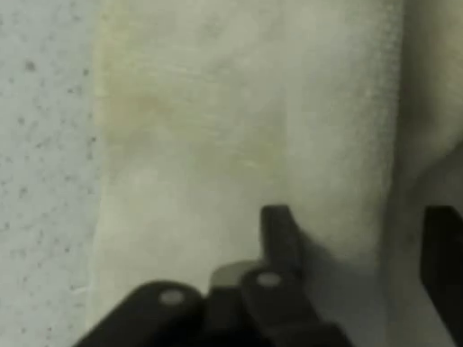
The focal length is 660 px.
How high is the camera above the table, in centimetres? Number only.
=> 18.1
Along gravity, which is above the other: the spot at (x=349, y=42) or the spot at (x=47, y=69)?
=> spot at (x=349, y=42)
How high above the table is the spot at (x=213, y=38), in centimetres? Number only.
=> 1.8
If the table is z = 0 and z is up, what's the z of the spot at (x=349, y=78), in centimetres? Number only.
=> 3.7
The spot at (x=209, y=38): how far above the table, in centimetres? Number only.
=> 1.7
